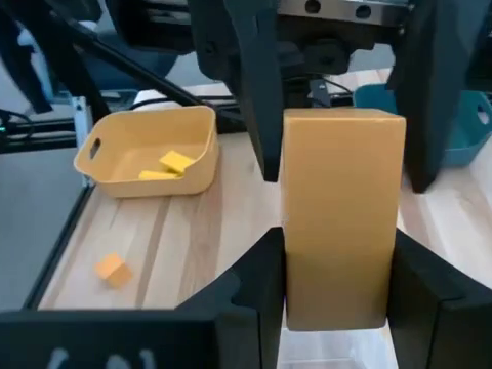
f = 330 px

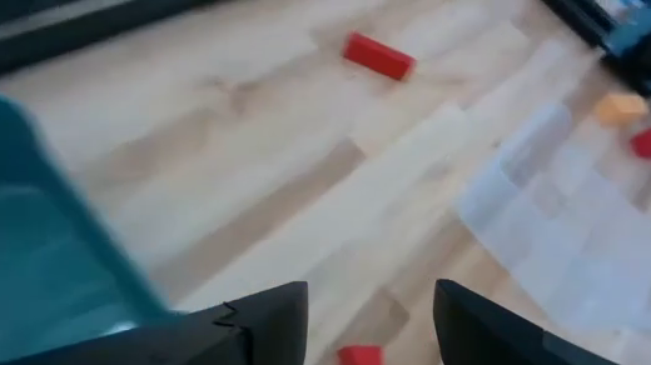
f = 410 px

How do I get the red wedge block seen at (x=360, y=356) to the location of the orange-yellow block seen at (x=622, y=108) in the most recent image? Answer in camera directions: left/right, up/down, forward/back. right 363 millimeters / up 250 millimeters / forward 246 millimeters
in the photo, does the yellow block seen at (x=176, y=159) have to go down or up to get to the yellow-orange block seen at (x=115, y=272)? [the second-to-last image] down
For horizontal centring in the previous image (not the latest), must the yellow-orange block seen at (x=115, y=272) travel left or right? right
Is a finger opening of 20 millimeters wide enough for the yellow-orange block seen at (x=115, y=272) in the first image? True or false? false
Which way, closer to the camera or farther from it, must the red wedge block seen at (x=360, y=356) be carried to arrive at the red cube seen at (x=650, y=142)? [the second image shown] farther
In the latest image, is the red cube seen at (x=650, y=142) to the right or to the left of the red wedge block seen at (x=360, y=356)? right
